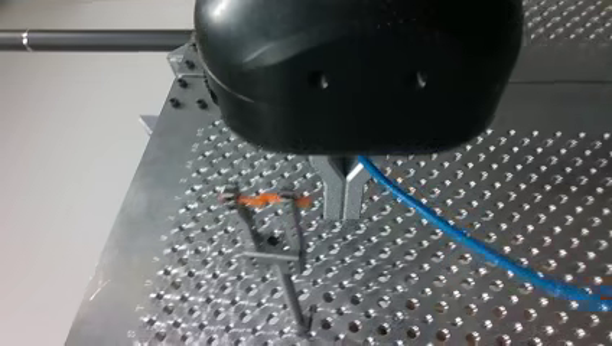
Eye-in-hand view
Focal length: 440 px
Operator: Tell me the distance from the viewpoint to pixel column 517, row 303.
Robot: Approximately 312 mm.
Operator: How far off is pixel column 39, row 186 from whoever took this picture?
Robot: Approximately 446 mm.
Operator: How far away does pixel column 589, row 167 sit from the point where this was shot?
Robot: Approximately 371 mm.
Operator: Distance of pixel column 567, row 229 from the lens?
Robot: Approximately 340 mm.
Operator: Camera-to-pixel column 453, row 283 range?
Robot: Approximately 324 mm.
